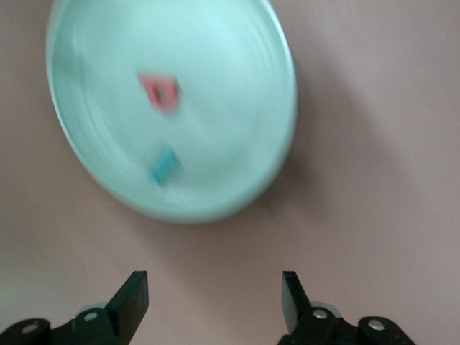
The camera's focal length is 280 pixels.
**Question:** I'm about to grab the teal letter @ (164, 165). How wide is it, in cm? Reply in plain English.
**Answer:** For the teal letter @ (164, 165), the width is 1.8 centimeters.

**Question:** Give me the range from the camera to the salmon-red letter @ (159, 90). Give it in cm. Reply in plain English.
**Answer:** From the lens, the salmon-red letter @ (159, 90) is about 23.0 centimeters away.

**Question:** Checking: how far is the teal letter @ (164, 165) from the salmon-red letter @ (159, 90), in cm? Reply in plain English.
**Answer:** The distance from the teal letter @ (164, 165) to the salmon-red letter @ (159, 90) is 6.5 centimeters.

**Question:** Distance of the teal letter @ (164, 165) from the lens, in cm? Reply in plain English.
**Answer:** Measured from the camera, the teal letter @ (164, 165) is 25.3 centimeters away.

